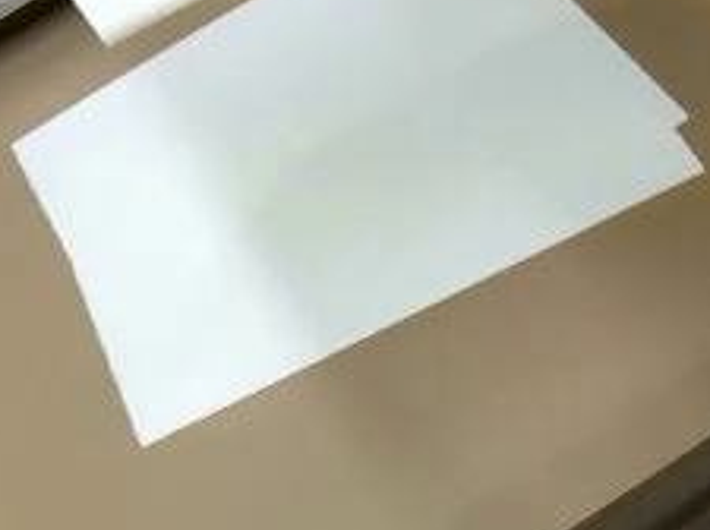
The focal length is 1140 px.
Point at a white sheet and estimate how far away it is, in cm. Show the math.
Position in the image: (408, 118)
Opposite edges: (80, 278), (591, 23)
Size in pixels = sqrt((591 - 80)^2 + (278 - 23)^2) = 571 px
Real size ≈ 29.4 cm
Depth = focal length * real size / size in pixels = 1140 * 29.4 / 571 = 58.7 cm
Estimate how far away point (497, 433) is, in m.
0.484
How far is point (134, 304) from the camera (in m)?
0.554
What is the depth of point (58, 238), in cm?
58.3
